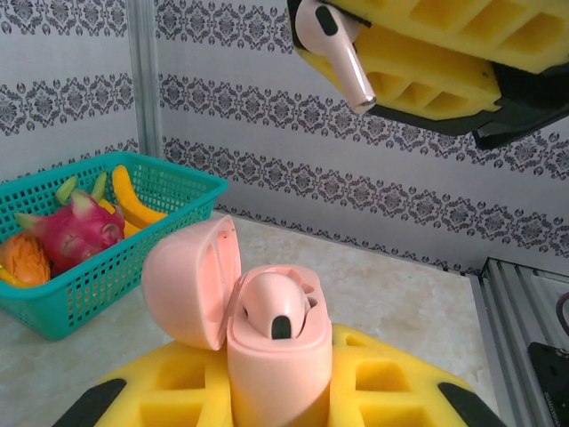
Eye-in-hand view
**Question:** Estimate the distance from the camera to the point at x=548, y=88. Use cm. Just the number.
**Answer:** 10.4

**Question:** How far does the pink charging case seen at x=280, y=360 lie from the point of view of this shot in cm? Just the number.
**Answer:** 5.7

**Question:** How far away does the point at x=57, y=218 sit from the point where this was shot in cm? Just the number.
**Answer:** 45.4

